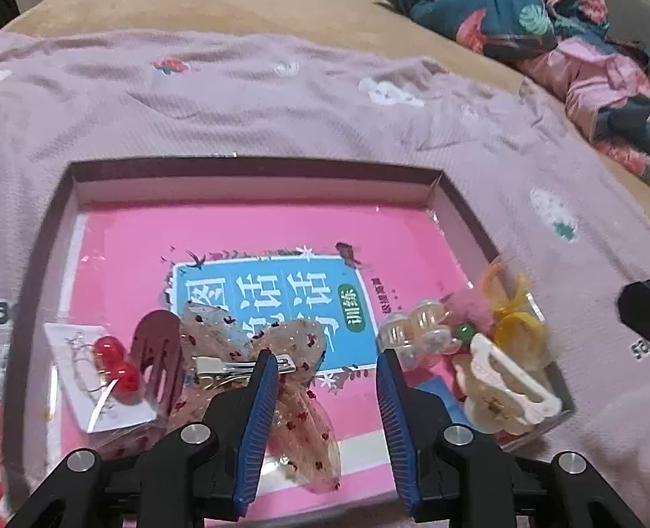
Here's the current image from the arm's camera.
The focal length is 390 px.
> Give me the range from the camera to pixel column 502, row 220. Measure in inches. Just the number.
13.4
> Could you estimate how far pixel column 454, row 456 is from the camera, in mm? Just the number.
72
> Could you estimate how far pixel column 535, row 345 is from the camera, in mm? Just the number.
214
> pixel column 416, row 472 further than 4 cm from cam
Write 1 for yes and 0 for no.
1
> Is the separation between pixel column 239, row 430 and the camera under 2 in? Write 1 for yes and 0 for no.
0
